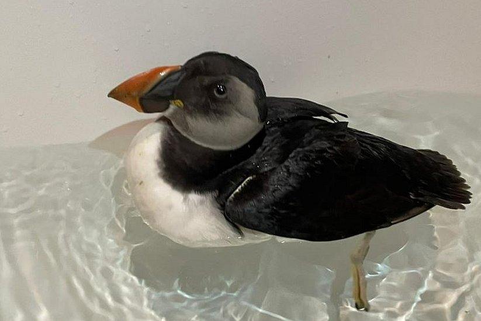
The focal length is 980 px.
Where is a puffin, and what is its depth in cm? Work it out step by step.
Pixel: (269, 166)
Edges: (108, 96), (462, 207)
Size in pixels = sqrt((462 - 108)**2 + (207 - 96)**2) = 371 px
Real size ~ 25.0 cm
Distance = focal length * real size / size in pixels = 980 * 25.0 / 371 = 66.0 cm
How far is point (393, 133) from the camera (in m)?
0.885
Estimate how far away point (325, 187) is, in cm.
64.8
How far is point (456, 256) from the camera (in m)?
0.806
